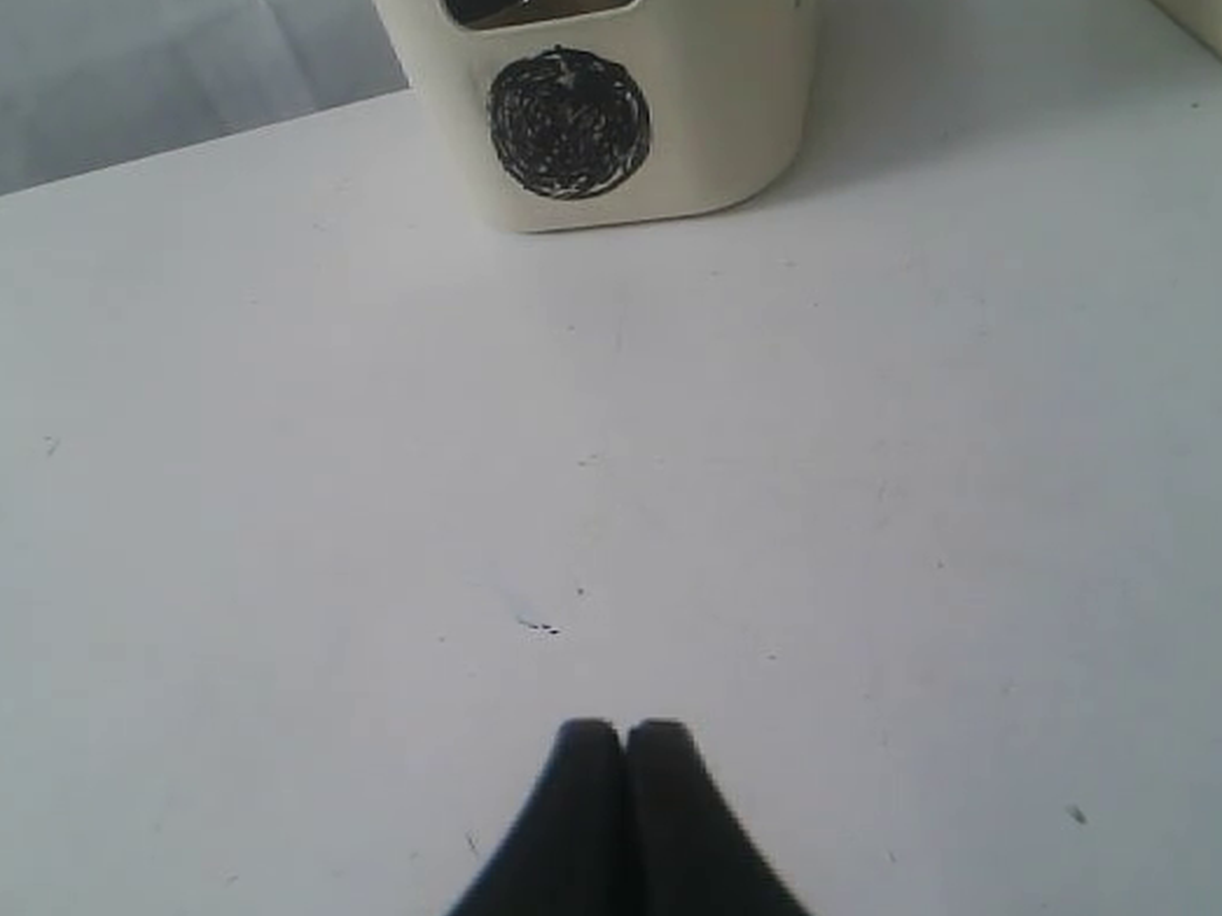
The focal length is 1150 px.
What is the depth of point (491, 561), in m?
0.35
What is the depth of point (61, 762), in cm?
33.1
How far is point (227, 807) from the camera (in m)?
0.30
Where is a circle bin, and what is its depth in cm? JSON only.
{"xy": [589, 106], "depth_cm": 45.1}
